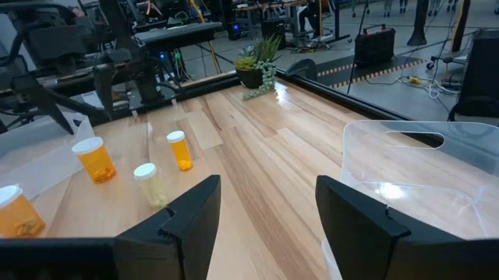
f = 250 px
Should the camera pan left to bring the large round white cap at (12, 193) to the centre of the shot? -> yes
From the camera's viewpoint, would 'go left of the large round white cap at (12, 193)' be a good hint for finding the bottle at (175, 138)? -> no
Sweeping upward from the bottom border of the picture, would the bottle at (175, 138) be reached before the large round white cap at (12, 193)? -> no
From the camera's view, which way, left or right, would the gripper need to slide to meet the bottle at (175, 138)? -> left
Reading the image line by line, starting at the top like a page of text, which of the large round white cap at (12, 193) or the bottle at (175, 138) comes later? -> the large round white cap
